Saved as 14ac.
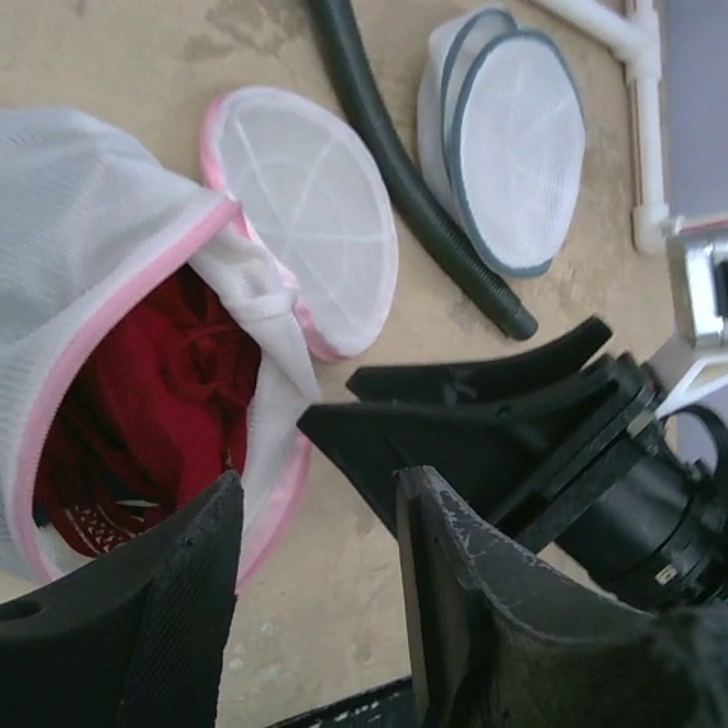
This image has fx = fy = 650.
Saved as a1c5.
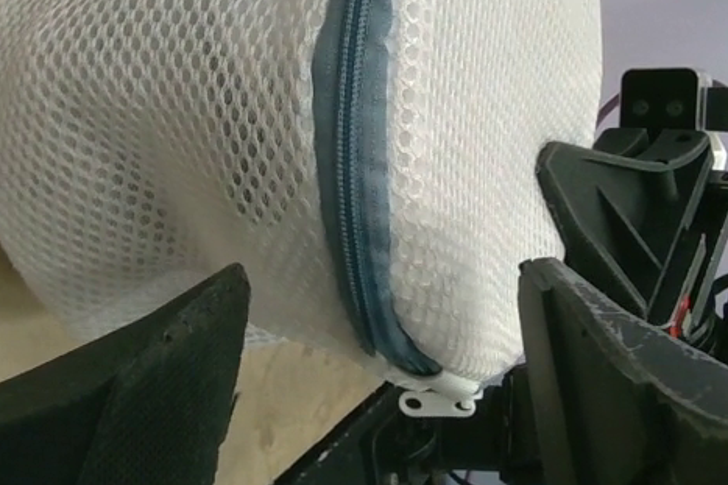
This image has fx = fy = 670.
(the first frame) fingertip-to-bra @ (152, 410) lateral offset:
left: 2.8 inches
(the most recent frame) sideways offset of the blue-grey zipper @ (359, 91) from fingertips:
left: 0.2 inches
